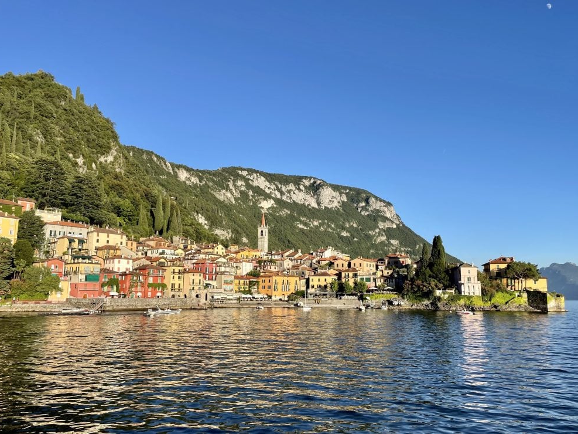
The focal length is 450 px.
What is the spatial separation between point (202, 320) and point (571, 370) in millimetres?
51458

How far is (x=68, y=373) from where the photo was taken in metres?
30.0

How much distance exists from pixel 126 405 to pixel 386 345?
96.5ft

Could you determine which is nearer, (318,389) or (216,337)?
(318,389)

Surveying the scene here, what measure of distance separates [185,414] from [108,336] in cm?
3145

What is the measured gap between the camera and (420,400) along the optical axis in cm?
2478

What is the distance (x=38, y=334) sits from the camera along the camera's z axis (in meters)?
48.9

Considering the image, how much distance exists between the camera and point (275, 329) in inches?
2316

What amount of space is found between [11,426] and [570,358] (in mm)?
42560

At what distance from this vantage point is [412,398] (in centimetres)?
2523

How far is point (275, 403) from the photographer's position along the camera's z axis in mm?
23640

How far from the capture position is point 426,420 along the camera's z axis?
21266 mm

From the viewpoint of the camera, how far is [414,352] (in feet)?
136

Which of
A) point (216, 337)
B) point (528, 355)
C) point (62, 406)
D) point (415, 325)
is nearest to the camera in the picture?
point (62, 406)

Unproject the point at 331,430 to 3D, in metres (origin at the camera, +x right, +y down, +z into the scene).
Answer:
(1.87, 9.30, 19.71)

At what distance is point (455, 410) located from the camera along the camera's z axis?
2317cm

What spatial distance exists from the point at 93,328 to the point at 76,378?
96.4 feet

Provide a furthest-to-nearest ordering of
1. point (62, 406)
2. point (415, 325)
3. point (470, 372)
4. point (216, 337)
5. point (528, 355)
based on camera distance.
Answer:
point (415, 325) > point (216, 337) > point (528, 355) > point (470, 372) > point (62, 406)

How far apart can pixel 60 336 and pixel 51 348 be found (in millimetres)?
8389

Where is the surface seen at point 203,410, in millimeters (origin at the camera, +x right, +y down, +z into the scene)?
(-4205, 9543, 22295)

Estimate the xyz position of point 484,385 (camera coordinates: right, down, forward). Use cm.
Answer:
(1255, 1086, 2899)

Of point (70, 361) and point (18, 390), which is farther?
point (70, 361)

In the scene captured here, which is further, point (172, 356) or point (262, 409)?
point (172, 356)
